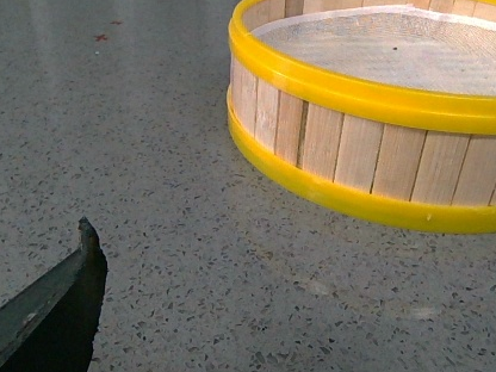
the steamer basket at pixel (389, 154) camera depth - 204mm
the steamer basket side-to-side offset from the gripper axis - right by 48mm
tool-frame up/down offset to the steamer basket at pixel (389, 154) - down by 31mm
